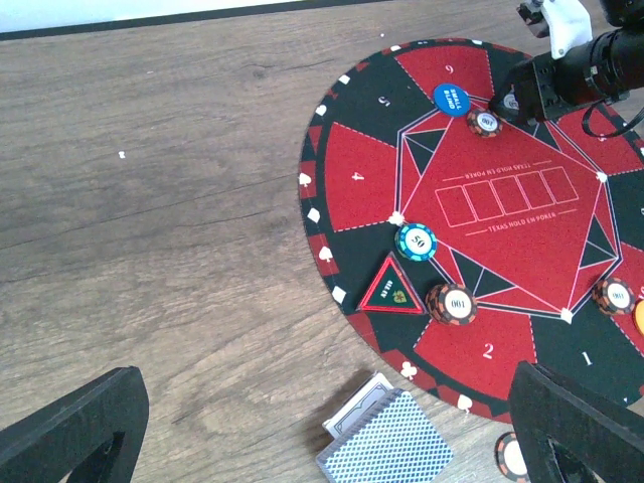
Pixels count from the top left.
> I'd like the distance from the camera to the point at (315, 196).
40.8 cm, roughly.
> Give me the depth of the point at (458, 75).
I'd say 51.2 cm.
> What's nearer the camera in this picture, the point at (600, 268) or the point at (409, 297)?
The point at (409, 297) is in front.
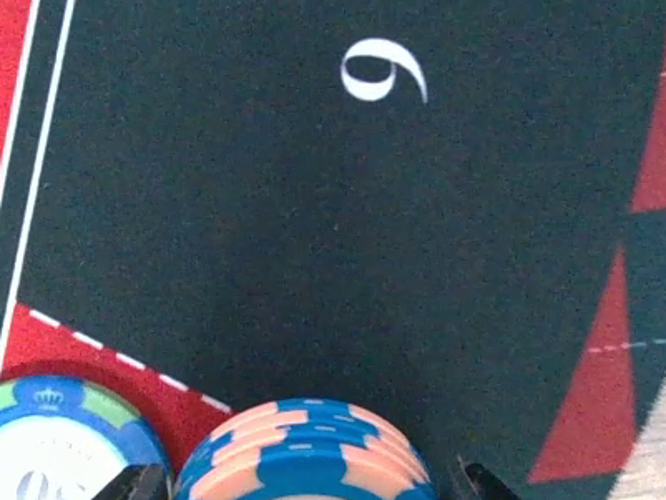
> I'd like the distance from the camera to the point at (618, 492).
11.1 cm, roughly.
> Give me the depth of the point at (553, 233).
I'd say 10.5 cm.
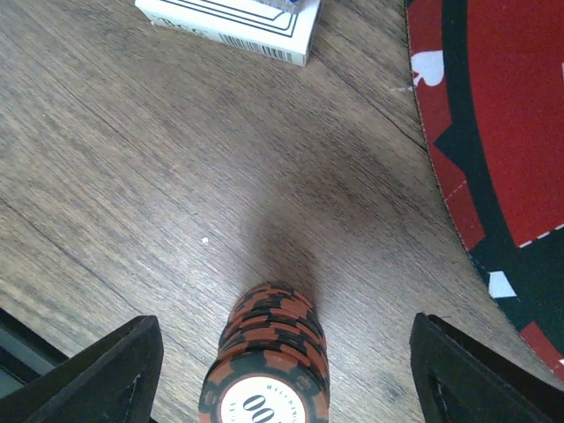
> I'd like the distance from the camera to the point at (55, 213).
15.8 cm, roughly.
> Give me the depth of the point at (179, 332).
I'd say 16.1 cm.
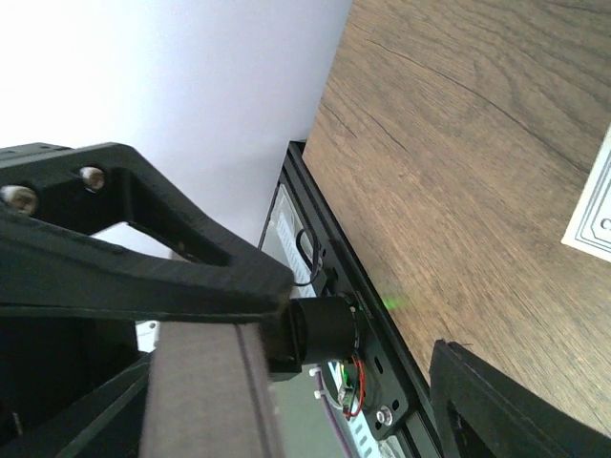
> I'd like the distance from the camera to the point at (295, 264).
52.4 cm, roughly.
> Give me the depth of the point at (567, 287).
I'd say 19.2 cm.
